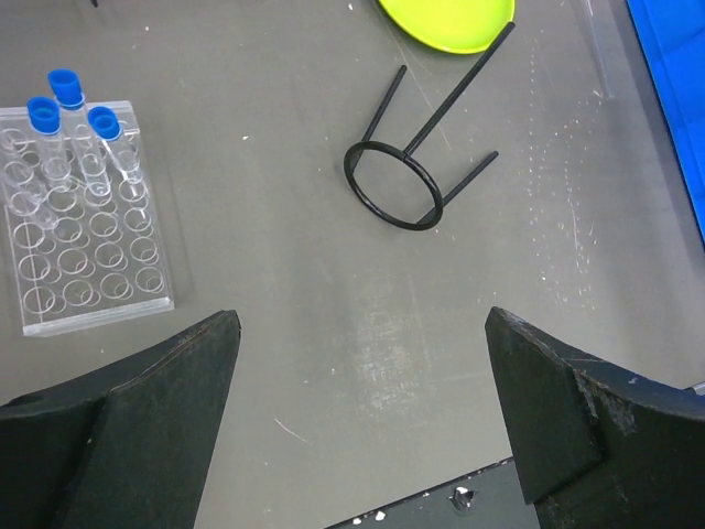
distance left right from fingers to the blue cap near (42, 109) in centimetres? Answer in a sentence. The sideways correction needed to align the end effector with the blue cap near (42, 109) is 15.6 centimetres left.
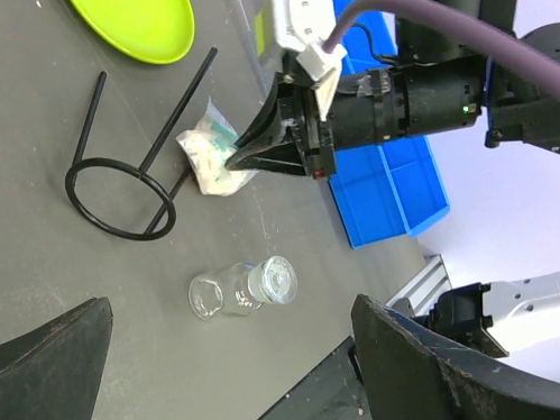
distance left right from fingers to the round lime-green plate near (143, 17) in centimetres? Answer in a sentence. The sideways correction needed to align the end effector with the round lime-green plate is 8.6 centimetres left.
